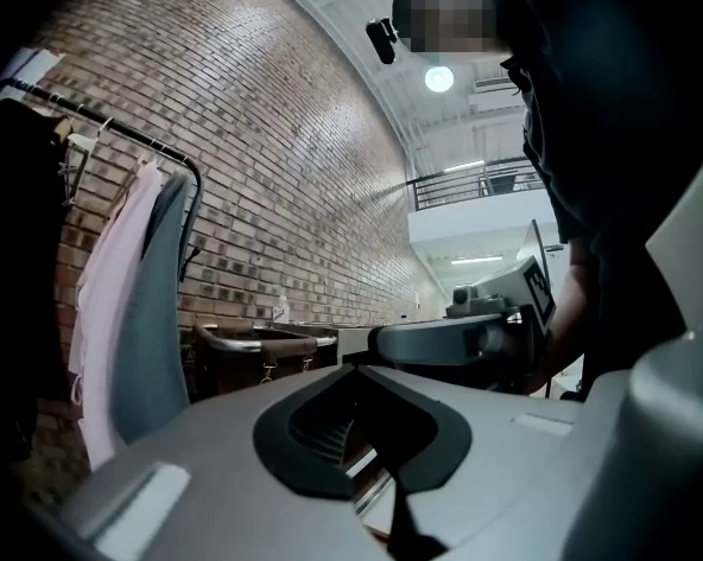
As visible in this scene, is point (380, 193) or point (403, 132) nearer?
point (380, 193)

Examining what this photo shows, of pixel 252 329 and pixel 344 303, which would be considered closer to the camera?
pixel 252 329

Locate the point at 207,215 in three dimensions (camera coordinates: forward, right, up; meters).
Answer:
(0.597, -0.590, 0.268)

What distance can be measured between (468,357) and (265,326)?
0.813 meters

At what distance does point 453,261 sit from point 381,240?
266.7 centimetres

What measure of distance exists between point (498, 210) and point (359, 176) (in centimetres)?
235.2

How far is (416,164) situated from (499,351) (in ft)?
17.635

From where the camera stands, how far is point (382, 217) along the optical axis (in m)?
2.133

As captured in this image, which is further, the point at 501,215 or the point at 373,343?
the point at 501,215

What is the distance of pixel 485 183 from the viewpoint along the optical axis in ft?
8.660

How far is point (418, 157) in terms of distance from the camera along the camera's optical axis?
400.8 cm

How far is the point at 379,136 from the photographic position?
8.040 ft

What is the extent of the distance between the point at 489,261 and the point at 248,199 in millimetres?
4762

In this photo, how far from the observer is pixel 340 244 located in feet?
4.439

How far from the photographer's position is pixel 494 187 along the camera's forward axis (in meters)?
2.511

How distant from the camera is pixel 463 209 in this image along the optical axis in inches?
103.07

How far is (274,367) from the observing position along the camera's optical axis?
351mm

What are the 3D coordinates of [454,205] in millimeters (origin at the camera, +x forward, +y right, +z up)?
(2714, 1769, 1298)

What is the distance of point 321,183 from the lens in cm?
121.4

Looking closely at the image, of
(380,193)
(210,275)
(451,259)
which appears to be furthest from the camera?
(451,259)

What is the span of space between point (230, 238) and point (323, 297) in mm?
649

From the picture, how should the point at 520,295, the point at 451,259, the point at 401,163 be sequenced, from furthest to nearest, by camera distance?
the point at 451,259
the point at 401,163
the point at 520,295

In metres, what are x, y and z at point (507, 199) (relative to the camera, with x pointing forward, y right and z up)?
(2.220, 2.540, 1.325)
